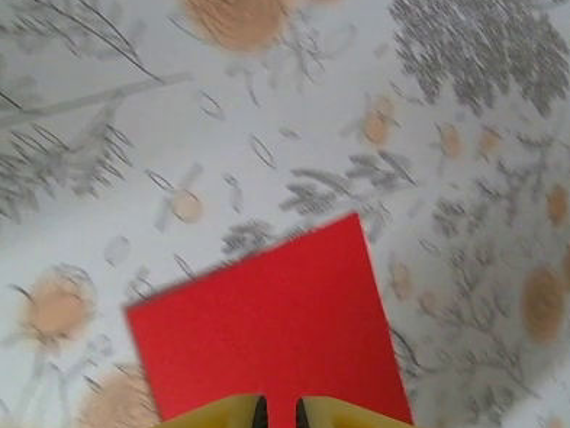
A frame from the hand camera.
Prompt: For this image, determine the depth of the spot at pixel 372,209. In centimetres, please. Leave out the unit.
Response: 22.4

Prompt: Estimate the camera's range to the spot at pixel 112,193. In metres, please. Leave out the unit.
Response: 0.162

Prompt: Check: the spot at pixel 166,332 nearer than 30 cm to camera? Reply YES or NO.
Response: YES.

